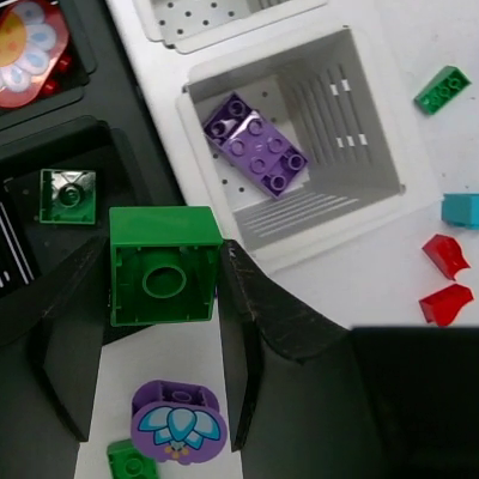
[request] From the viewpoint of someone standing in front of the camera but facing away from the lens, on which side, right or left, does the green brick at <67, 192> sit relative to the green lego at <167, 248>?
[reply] left
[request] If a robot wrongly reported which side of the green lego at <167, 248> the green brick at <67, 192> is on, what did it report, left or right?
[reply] right
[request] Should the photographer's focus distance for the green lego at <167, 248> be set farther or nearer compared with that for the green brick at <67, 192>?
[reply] nearer
